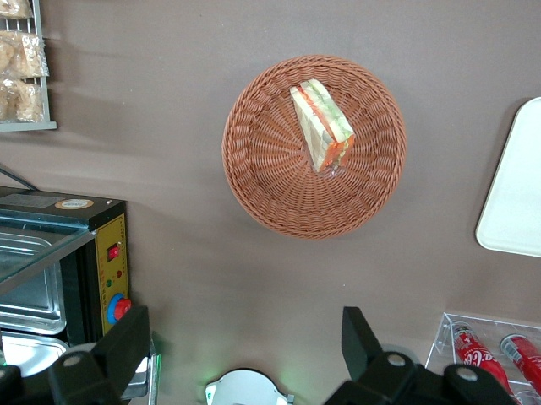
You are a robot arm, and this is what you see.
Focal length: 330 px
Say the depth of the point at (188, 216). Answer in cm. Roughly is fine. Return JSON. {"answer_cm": 64}
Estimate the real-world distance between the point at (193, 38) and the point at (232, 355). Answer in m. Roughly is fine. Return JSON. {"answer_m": 0.64}
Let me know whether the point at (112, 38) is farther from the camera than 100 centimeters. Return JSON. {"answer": false}
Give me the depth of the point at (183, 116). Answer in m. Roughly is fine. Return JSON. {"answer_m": 0.58}
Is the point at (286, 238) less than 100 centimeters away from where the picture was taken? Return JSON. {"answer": true}
